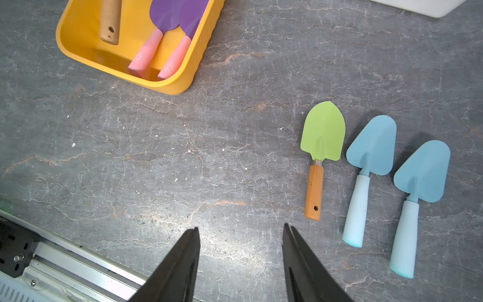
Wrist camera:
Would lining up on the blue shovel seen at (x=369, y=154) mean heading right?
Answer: yes
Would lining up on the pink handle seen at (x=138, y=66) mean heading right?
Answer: no
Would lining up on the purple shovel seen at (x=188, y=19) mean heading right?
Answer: no
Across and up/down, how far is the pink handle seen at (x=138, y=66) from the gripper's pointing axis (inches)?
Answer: It's 7.2 inches left and 2.8 inches up.
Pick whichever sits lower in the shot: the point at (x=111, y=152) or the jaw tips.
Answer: In the shot, the jaw tips appear lower than the point at (x=111, y=152).
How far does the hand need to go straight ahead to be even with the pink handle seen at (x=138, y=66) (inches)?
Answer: 10.7 inches more.
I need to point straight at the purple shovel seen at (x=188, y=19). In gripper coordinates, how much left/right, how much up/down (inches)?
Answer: Shift 4.1 inches left and 5.9 inches up.
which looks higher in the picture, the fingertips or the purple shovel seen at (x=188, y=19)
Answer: In the picture, the purple shovel seen at (x=188, y=19) appears higher than the fingertips.
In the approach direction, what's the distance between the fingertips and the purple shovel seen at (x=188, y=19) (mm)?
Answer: I'd say 356 millimeters.
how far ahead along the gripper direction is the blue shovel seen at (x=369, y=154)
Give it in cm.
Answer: 18.9 centimeters.
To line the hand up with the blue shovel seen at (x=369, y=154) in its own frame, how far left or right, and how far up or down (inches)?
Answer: Shift 8.7 inches right and 2.0 inches down.
